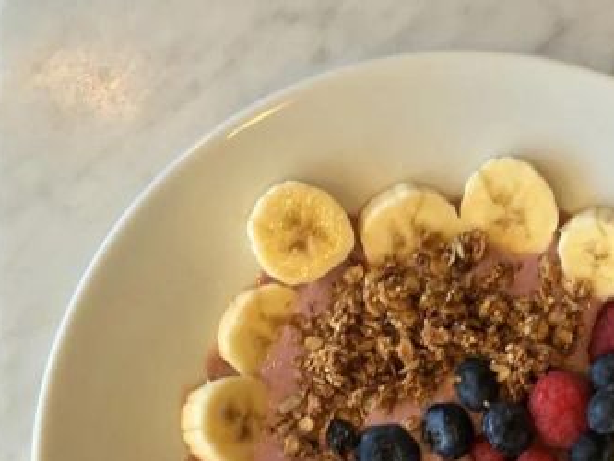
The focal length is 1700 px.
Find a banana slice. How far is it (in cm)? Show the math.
Pixel: (299, 233)
Edge pixels: (255, 207), (345, 259)
Size in pixels = sqrt((345 - 255)^2 + (259 - 207)^2) = 104 px
True size: about 3.0 cm
Depth = focal length * true size / size in pixels = 1700 * 3.0 / 104 = 49.0 cm
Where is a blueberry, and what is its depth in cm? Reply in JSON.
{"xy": [389, 454], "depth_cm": 50.1}
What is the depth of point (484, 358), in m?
0.504
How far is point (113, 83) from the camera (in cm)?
52.3
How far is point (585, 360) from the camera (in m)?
0.507
